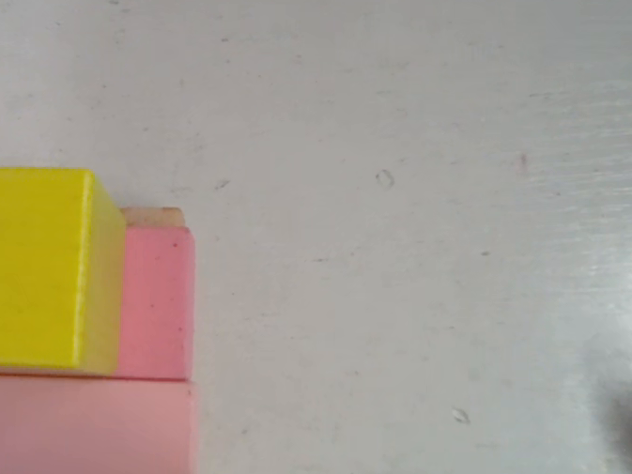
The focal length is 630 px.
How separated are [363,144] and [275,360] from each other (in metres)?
0.056

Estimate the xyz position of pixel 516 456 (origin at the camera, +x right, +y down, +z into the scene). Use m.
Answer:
(0.041, 0.045, 0.155)

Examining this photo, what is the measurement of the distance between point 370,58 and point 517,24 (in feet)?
0.121

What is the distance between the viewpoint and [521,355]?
15.9 cm

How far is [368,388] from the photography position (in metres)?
0.154

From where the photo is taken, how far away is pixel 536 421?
157mm

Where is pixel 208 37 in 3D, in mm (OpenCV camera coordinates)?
(-29, -50, 167)

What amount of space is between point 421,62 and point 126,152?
0.257 ft

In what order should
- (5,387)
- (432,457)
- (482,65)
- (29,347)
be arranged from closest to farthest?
(29,347), (5,387), (432,457), (482,65)

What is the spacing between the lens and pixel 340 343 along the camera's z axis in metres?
0.155

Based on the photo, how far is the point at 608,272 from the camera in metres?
0.166

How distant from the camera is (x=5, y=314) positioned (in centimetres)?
9.1

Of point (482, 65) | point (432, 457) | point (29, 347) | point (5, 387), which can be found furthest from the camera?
point (482, 65)

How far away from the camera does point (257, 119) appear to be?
0.164 m

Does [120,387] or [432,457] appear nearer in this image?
[120,387]

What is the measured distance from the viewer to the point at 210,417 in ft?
0.485

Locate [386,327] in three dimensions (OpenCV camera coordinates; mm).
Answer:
(15, 20, 157)

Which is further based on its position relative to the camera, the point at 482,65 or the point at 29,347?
the point at 482,65

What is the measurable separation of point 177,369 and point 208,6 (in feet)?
0.314

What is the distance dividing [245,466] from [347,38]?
0.342ft

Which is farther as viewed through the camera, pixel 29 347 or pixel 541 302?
pixel 541 302

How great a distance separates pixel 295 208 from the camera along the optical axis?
0.526 ft

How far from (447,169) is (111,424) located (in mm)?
99
